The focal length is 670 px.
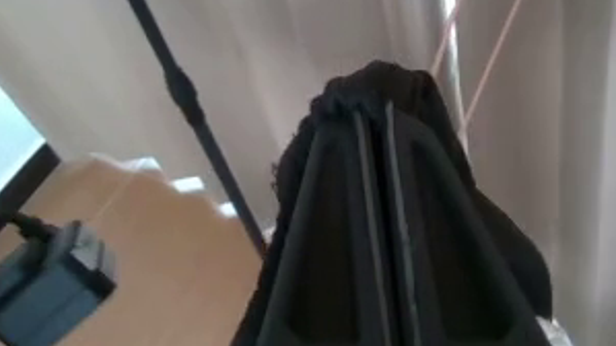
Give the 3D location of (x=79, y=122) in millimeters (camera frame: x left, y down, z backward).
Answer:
(631, -140, -1866)

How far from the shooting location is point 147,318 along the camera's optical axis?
1750 mm

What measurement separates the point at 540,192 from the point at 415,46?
0.33 meters

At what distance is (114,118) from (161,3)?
0.63 meters

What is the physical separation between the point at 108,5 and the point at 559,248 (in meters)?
0.91

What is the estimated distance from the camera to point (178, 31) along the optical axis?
47.53 inches

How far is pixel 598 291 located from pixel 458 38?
0.53 meters

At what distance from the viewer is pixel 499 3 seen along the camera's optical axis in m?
0.75

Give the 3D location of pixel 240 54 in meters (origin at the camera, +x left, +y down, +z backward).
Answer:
(0.115, -0.204, -1.157)

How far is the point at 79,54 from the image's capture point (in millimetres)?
1494

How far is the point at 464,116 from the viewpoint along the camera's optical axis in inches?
36.10

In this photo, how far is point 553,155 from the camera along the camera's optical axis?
92.8cm

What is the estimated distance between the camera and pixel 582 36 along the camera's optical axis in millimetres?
713

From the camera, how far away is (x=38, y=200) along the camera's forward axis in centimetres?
213.2

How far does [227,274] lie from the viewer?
1767 mm

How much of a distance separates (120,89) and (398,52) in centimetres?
85.2

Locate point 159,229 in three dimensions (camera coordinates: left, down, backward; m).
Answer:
(0.420, 0.163, -1.927)

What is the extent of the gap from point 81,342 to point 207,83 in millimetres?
843
